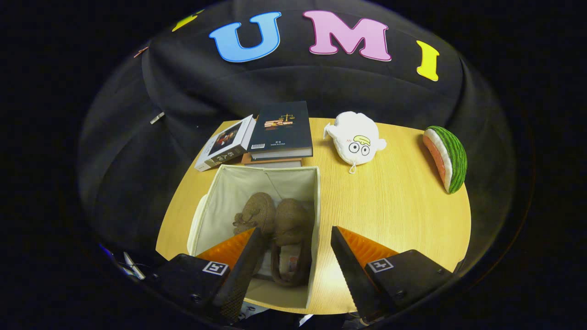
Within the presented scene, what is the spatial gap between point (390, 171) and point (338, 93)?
44.4 cm

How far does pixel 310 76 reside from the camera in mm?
518

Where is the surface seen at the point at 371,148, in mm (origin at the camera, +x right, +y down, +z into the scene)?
(211, -72, 388)

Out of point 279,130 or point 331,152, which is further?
point 331,152

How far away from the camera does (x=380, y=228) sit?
0.31 m

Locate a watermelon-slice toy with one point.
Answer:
(447,158)

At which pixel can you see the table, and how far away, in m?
[394, 206], 0.339 m

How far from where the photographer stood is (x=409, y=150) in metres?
0.45

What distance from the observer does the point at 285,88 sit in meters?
0.58

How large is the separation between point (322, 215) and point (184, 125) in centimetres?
95.0

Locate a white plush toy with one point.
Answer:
(355, 140)

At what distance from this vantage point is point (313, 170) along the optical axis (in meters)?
0.23

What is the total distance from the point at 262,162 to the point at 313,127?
0.30 meters

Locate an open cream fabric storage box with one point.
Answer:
(211, 215)

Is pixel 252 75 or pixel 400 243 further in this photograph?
pixel 252 75

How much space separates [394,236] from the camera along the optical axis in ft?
0.95

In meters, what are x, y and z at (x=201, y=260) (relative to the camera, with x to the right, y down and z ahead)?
(-0.064, 0.069, 0.067)

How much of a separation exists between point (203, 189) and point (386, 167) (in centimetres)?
62.1

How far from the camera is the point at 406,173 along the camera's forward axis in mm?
396

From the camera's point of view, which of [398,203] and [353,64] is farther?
[353,64]

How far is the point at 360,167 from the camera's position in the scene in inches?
17.08
